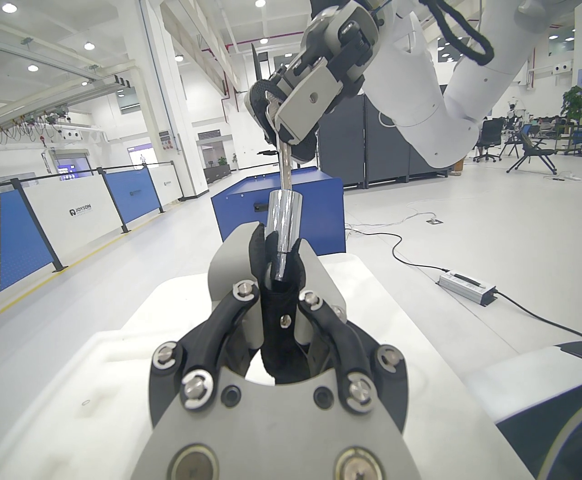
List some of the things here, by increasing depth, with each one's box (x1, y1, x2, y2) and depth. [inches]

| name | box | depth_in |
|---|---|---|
| blue metal cabinet | [211, 167, 346, 255] | 26.8 |
| silver power adapter | [437, 270, 496, 306] | 44.1 |
| white partition panel | [25, 175, 121, 258] | 117.4 |
| dark gray cabinet | [318, 95, 450, 188] | 144.4 |
| blue partition panel | [105, 168, 160, 224] | 168.6 |
| white partition panel | [150, 165, 182, 205] | 212.8 |
| dark gray cabinet | [203, 165, 231, 185] | 282.4 |

